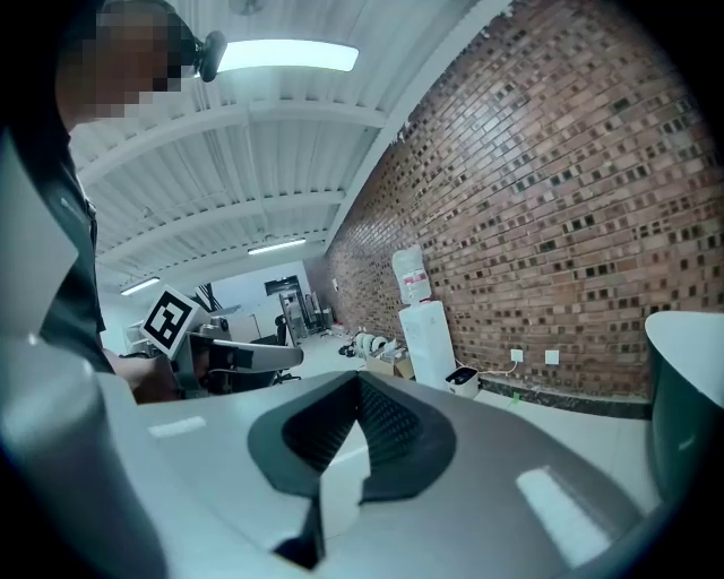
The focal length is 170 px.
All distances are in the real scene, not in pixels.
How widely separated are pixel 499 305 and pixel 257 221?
3.587 metres

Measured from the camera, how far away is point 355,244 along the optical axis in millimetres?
2735

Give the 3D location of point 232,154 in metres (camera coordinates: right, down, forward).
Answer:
(-1.373, -1.400, 1.283)

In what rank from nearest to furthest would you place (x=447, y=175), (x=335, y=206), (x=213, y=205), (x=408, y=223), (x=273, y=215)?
1. (x=447, y=175)
2. (x=408, y=223)
3. (x=213, y=205)
4. (x=273, y=215)
5. (x=335, y=206)

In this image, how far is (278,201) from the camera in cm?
233.7

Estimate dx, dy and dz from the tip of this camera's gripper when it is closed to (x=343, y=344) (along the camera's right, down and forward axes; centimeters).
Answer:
(-43.3, 136.7, 388.6)

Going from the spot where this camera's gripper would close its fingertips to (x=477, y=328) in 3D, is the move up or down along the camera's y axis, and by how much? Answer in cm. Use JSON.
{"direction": "down", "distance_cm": 27.6}

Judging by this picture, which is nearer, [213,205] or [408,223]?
[408,223]

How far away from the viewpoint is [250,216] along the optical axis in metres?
2.507

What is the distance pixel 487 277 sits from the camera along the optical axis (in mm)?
1009

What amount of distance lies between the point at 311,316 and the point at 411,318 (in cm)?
570.3

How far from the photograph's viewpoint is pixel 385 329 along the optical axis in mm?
2517

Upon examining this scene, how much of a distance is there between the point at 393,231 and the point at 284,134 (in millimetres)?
1579

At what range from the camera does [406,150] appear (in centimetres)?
129.1

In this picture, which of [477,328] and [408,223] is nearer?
[477,328]

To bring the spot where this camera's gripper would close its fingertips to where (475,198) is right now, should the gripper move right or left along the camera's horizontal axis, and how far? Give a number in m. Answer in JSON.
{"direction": "right", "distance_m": 0.758}

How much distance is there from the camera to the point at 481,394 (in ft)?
3.559

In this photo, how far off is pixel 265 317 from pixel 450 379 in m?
4.878

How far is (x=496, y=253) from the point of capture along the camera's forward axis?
2.991 feet

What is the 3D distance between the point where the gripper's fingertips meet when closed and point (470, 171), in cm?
134.3

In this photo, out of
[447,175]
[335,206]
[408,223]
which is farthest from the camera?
[335,206]

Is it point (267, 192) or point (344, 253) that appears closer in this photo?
point (267, 192)

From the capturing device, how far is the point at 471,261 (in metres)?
1.093

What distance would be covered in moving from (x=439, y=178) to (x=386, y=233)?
888 millimetres

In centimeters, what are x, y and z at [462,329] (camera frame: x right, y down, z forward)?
(84.2, 36.9, 128.8)

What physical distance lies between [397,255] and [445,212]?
52.4cm

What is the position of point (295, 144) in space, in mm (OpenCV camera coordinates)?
(-737, -1591, 1522)
